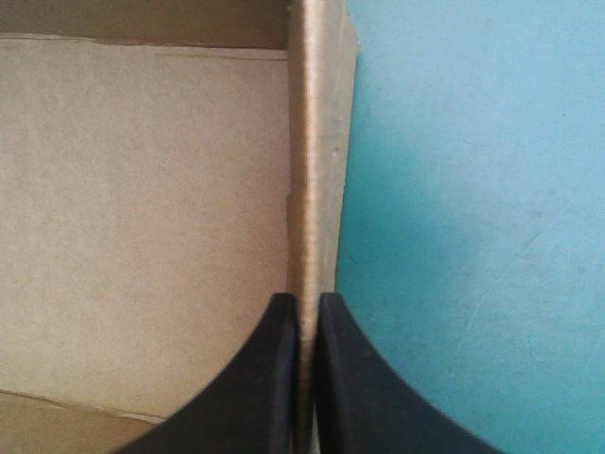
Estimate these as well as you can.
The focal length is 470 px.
So how far away from us is the point at x=597, y=41 in this picture (cm)? Roughly is fine.
Answer: 18
Tell me the distance from the camera to the point at x=217, y=249. I need it in cm. Roughly is fine.
Answer: 21
Could you estimate how far the point at x=497, y=121 is from the camera (cm)? Roughly is fine.
Answer: 19
